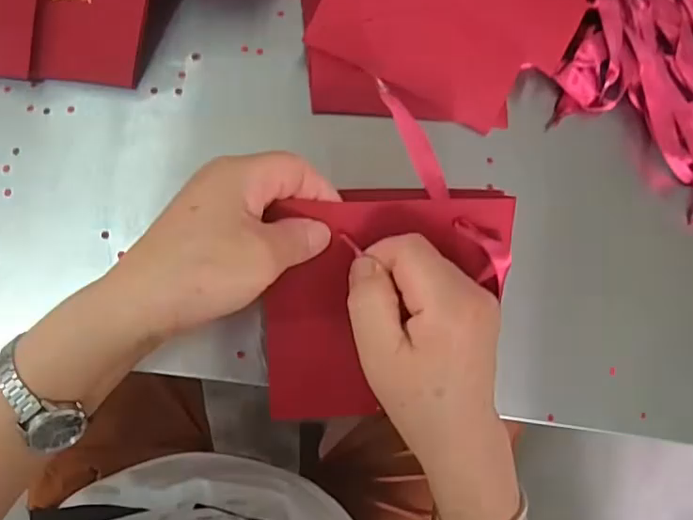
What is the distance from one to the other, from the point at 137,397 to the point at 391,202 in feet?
0.96

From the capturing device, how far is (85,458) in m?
0.43

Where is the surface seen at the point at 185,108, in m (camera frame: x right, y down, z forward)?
(-0.101, -0.105, 0.366)

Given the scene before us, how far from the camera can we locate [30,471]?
231 millimetres

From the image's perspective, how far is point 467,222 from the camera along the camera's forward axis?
31.0 cm

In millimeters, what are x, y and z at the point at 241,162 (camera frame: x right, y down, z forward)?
(-46, -45, 258)

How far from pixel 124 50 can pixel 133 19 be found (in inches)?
0.85

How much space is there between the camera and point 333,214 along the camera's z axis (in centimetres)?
29.0

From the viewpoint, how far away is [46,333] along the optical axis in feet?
0.75

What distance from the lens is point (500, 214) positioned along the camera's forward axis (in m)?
0.32

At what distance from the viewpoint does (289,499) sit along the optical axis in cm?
39.7

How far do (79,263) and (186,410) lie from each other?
0.21 metres

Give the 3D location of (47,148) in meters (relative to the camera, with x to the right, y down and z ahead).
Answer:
(-0.191, -0.084, 0.342)

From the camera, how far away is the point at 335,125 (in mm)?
407

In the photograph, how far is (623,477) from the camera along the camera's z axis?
1201 mm
